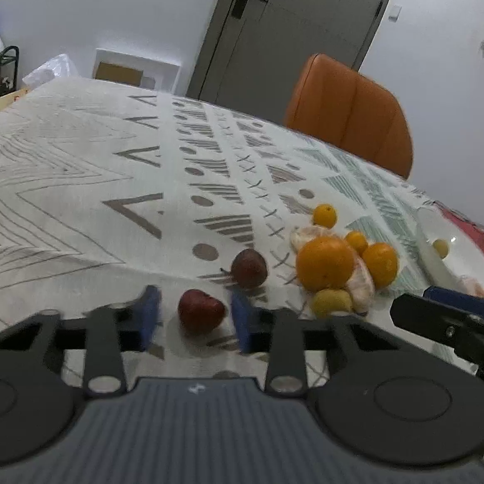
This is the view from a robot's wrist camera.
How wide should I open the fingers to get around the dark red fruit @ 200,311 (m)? 0.023 metres
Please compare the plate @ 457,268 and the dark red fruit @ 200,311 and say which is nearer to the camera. The dark red fruit
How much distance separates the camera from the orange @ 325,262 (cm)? 19.8 centimetres
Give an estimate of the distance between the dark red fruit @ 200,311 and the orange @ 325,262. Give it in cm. 10.0 centimetres
